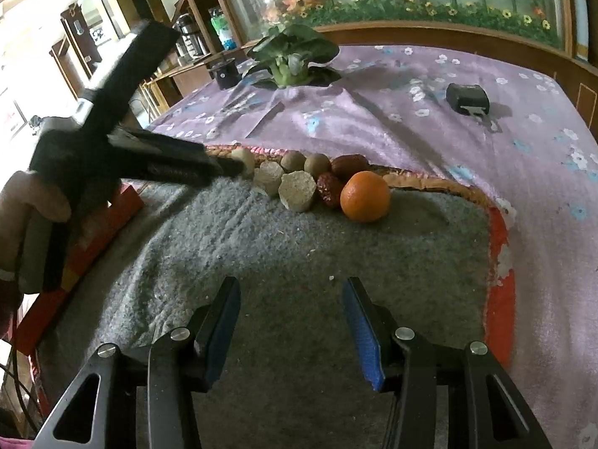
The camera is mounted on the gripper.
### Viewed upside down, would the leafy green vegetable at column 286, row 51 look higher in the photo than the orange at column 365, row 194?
no

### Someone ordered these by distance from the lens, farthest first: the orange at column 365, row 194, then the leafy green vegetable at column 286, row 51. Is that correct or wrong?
wrong

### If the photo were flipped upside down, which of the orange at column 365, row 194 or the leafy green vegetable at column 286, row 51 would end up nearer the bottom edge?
the leafy green vegetable

